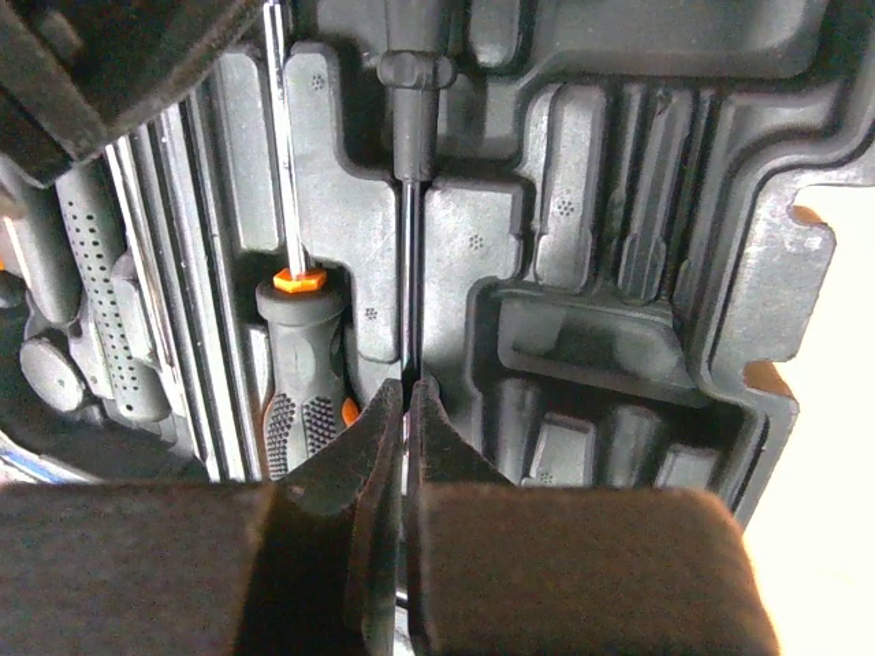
> For which would a laser rangefinder at the camera measure a longer light flight time: the black collar at (410, 69) or the seated screwdriver at (301, 390)?
the seated screwdriver
> If the camera faces along -z, as in OpenGL, which would have the smaller z coordinate, the black collar at (410, 69) or the seated screwdriver at (301, 390)?
the seated screwdriver
> Moving the seated screwdriver at (301, 390) which way, left or right, would make it more off-centre in the picture?
left
> If the seated screwdriver at (301, 390) were slid sideways to the nearer side edge of the photo, which edge would it reach, right or left?
left
